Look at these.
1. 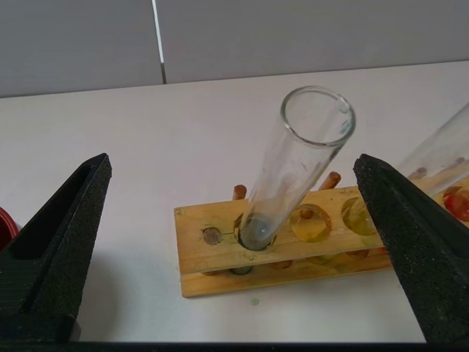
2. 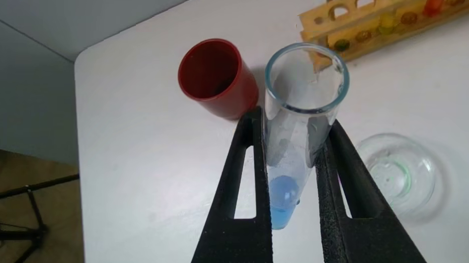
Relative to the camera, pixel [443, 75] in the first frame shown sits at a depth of 386 mm.
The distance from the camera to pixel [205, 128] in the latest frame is 474 mm.
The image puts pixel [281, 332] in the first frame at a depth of 229 mm.
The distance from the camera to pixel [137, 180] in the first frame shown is 280 mm.
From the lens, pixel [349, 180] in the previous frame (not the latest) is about 300 mm away.
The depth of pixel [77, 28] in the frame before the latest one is 263 mm.
